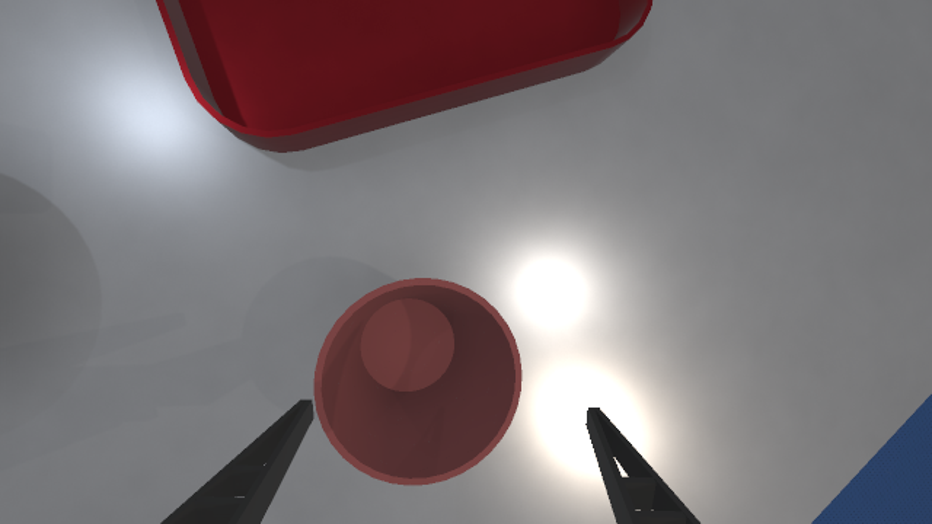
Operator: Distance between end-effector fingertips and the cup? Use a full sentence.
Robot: The gap between the jaw tips and the cup is about 14.9 centimetres.
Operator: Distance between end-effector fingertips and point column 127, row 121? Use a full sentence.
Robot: The gap between the jaw tips and point column 127, row 121 is about 24.4 centimetres.
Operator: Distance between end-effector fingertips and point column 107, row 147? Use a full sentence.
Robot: The gap between the jaw tips and point column 107, row 147 is about 24.3 centimetres.
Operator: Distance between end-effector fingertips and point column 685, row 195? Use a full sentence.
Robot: The gap between the jaw tips and point column 685, row 195 is about 25.4 centimetres.
